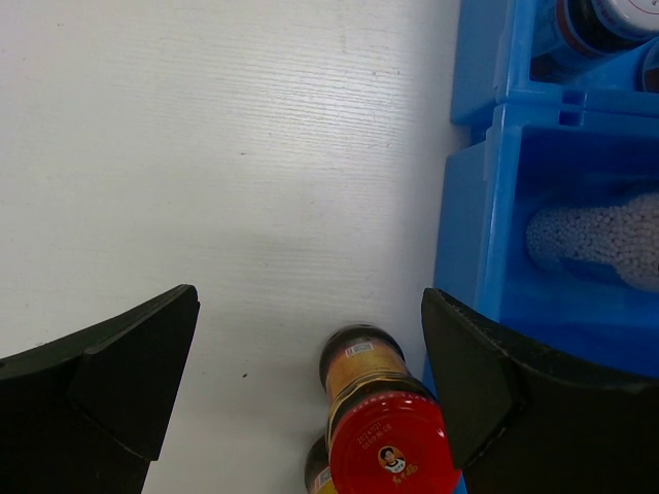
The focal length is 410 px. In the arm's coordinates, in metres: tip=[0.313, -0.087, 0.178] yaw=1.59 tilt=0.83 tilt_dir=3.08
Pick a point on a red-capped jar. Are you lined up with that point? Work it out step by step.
Red-capped jar: at (387, 445)
Going straight down, the gripper lands at: (297, 258)
Offset right in the image ~ 0.039 m
Offset up in the image ~ -0.080 m
Image right, in the arm's axes = (cos(yaw), sin(yaw)) = (cos(1.59), sin(1.59)) = (-0.019, 1.000)
Image up, in the arm's axes = (-sin(yaw), cos(yaw)) = (-1.000, -0.019)
Move = offset right * image right + offset up * image up = 0.039 * (-0.019, 1.000) + (-0.080) * (-1.000, -0.019) = (0.079, 0.041) m
New position = tip + move = (0.313, -0.087) + (0.079, 0.041) = (0.392, -0.046) m
Distance to move = sqrt(0.079**2 + 0.041**2) = 0.089 m
Lined up (within 0.02 m)? 0.089 >= 0.02, so no
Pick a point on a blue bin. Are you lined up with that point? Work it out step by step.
Blue bin: at (495, 35)
Going straight down, the gripper lands at: (297, 258)
Offset right in the image ~ 0.106 m
Offset up in the image ~ 0.129 m
Image right, in the arm's axes = (cos(yaw), sin(yaw)) = (cos(1.59), sin(1.59)) = (-0.019, 1.000)
Image up, in the arm's axes = (-sin(yaw), cos(yaw)) = (-1.000, -0.019)
Move = offset right * image right + offset up * image up = 0.106 * (-0.019, 1.000) + 0.129 * (-1.000, -0.019) = (-0.131, 0.104) m
New position = tip + move = (0.313, -0.087) + (-0.131, 0.104) = (0.182, 0.017) m
Distance to move = sqrt((-0.131)**2 + 0.104**2) = 0.167 m
Lined up (within 0.02 m)? 0.167 >= 0.02, so no
